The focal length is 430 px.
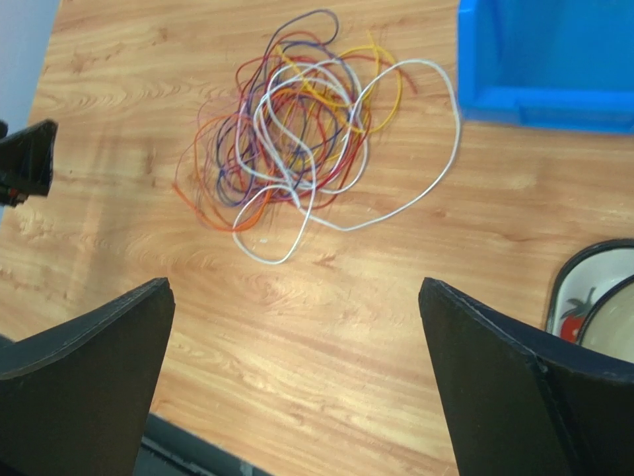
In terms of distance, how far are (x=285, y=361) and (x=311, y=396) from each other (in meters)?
0.041

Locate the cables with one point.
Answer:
[306, 129]

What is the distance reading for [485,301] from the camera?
33.8cm

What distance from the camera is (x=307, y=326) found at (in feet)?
1.319

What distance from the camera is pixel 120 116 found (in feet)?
1.898

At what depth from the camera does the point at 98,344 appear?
9.2 cm

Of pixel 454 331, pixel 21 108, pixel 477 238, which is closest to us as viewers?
pixel 454 331

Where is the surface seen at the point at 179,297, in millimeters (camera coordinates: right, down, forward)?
(-156, 68, 477)

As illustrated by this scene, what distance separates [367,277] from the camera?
0.384 meters

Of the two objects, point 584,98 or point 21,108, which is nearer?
point 584,98

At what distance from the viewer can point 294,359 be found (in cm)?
40.2

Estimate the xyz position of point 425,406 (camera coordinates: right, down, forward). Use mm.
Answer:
(87, 135, 345)

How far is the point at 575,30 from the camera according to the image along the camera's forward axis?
33.8 cm

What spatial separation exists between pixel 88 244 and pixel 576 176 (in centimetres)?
56.2

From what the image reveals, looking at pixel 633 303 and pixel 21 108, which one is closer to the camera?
pixel 633 303

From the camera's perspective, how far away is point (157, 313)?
0.130 meters

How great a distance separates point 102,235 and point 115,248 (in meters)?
0.035

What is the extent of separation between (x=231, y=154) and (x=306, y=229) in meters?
0.134
